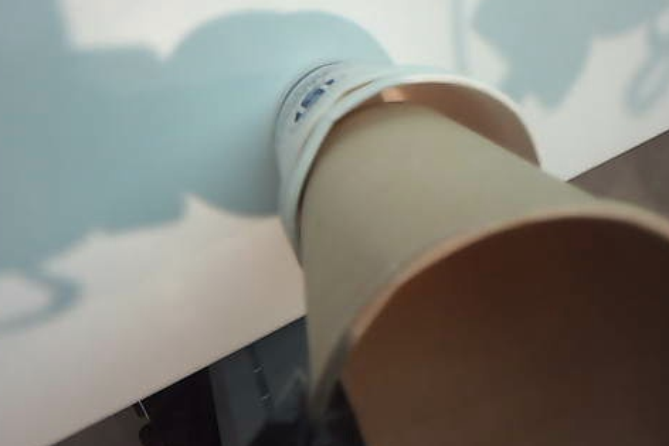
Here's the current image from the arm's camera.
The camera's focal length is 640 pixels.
| distance, fingertips to the brown cup at (479, 289) | 8 cm |
| the white cups at (315, 113) forward distance from tips along the approach axis | 10 cm |
